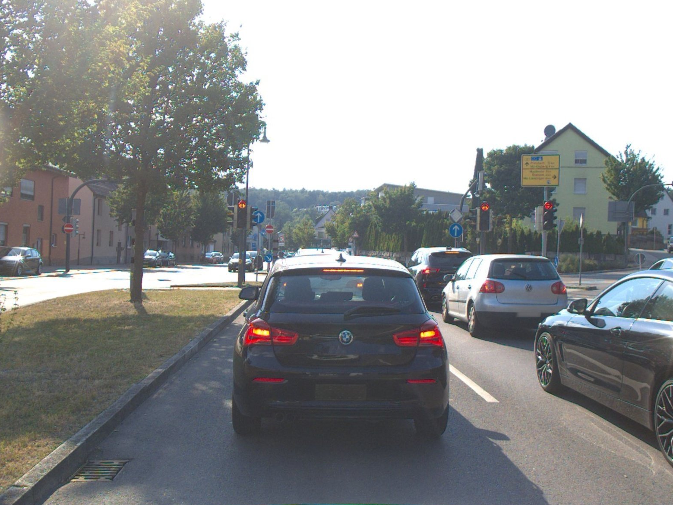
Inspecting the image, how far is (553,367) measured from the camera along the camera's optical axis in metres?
7.87

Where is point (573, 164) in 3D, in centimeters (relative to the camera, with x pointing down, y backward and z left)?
(-835, -7020, -2362)

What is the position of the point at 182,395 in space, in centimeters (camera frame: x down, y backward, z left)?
(142, -723, 161)

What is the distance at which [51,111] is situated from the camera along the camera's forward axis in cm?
725

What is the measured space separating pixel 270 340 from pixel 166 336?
6217mm

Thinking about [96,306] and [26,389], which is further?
[96,306]

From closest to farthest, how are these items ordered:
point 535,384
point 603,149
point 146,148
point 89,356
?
point 535,384
point 89,356
point 146,148
point 603,149

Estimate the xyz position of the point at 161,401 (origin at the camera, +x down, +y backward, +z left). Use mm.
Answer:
(1426, -6968, 1759)

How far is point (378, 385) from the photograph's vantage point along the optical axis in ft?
16.6

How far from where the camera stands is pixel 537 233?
56.8 metres

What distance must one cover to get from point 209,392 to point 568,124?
226ft

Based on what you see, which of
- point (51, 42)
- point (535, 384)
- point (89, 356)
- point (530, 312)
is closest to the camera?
point (51, 42)

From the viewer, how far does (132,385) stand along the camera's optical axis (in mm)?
7020

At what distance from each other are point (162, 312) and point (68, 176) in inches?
210

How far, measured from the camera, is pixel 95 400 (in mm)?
6385

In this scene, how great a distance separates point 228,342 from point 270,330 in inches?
255

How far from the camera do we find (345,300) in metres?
5.65

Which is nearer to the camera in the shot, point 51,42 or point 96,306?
point 51,42

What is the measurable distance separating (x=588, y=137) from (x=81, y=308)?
62.9m

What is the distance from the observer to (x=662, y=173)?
5794 centimetres

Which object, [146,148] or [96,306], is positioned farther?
[96,306]

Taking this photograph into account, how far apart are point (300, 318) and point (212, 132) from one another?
37.8ft

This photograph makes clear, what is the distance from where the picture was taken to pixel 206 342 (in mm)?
10958
